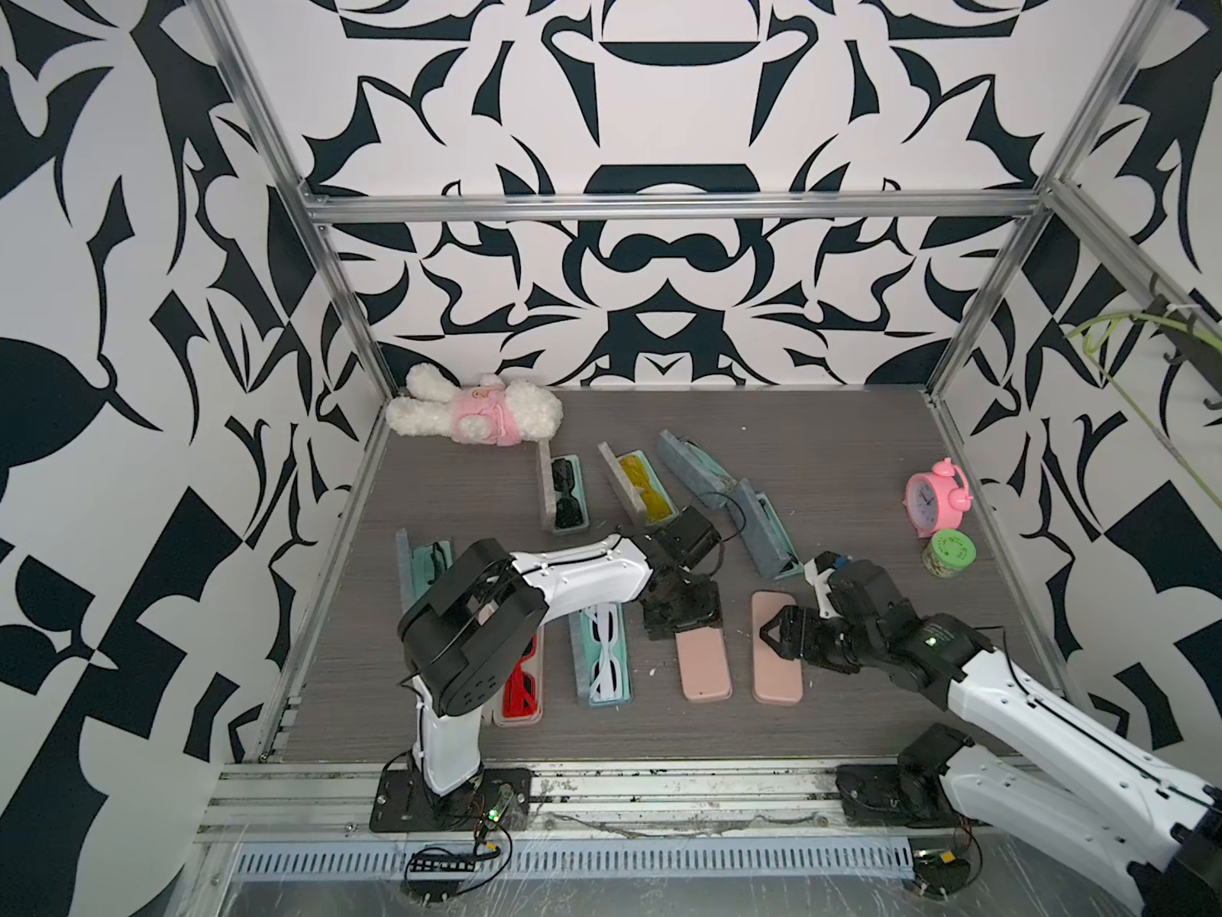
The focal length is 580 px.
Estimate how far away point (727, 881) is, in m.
0.700
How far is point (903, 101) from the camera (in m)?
0.843
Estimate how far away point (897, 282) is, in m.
1.081
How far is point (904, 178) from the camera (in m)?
0.931
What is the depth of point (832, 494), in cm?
104.1
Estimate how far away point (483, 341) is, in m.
1.175
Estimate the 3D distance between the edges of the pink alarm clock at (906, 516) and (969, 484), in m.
0.125
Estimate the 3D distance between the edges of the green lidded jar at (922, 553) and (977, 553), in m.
0.085
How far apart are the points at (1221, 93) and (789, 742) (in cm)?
95.5
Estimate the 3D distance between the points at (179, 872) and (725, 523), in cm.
86.8
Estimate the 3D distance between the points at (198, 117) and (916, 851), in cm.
132.2
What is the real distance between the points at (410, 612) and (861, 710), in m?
0.656
